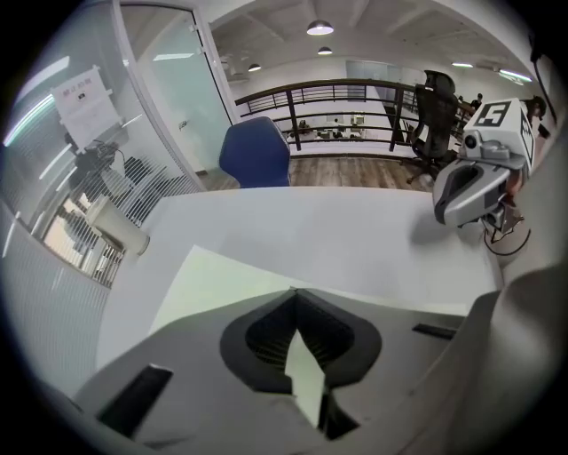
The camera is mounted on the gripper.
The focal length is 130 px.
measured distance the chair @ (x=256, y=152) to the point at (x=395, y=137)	2204 millimeters
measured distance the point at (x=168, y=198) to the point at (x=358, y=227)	612 millimeters
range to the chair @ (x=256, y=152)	682 millimeters
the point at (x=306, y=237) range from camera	198 millimeters
